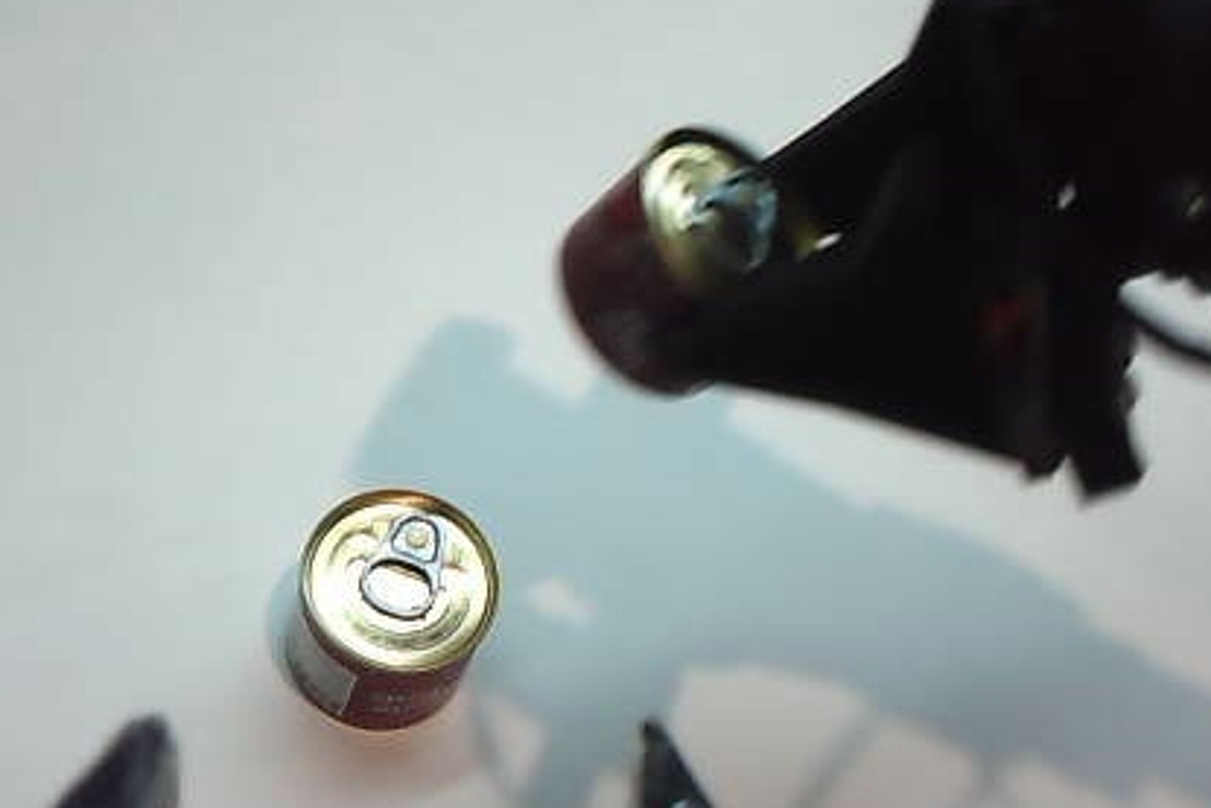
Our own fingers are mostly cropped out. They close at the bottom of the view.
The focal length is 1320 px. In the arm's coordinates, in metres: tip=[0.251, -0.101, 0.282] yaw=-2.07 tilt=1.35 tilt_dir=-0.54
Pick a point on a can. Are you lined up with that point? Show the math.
Can: pixel (398, 573)
Going straight down, the gripper lands: below the picture
Gap right in the picture: about 0.015 m
Gap up in the picture: about 0.160 m
Picture right, in the arm's axes = (cos(yaw), sin(yaw)) = (cos(-2.07), sin(-2.07)) = (-0.479, -0.878)
Picture up, in the arm's axes = (-sin(yaw), cos(yaw)) = (0.878, -0.479)
Move = gap right * picture right + gap up * picture up = 0.015 * (-0.479, -0.878) + 0.160 * (0.878, -0.479) = (0.133, -0.090) m
Goal = tip + move = (0.251, -0.101) + (0.133, -0.090) = (0.384, -0.191) m
Length of the move = sqrt(0.133^2 + (-0.090)^2) = 0.161 m
Lined up (within 0.02 m)? 0.161 >= 0.02, so no
